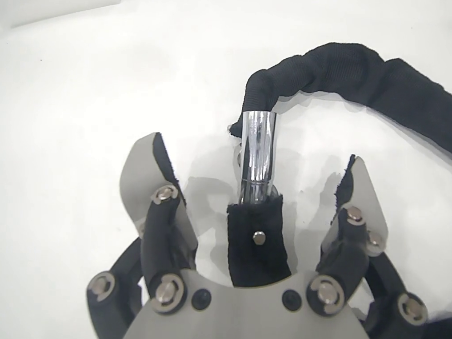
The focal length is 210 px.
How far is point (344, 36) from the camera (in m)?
0.169
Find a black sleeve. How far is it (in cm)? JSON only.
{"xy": [436, 114], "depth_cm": 12.0}
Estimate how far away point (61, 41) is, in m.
0.203
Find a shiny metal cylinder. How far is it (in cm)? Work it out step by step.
Pixel: (258, 124)
Endpoints: (255, 203), (259, 110)
Span in the image = √((259 - 255)² + (203 - 110)²) = 93 px
Physical span ≈ 4.6 cm
Distance from the camera = focal length × physical span / span in the image = 210 × 4.6 / 93 = 10.4 cm
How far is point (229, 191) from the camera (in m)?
0.139
